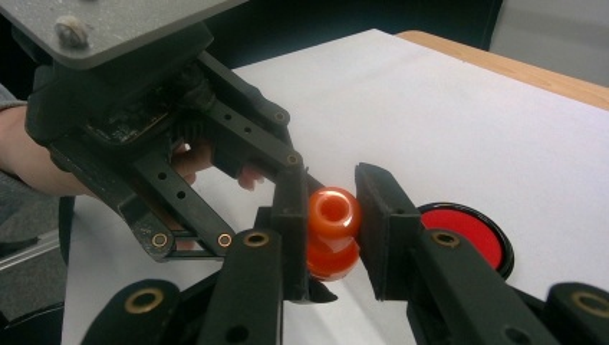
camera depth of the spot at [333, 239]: 0.09 meters
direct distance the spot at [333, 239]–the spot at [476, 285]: 0.04 meters
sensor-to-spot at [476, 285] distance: 0.05 meters
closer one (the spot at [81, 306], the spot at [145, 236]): The spot at [145, 236]
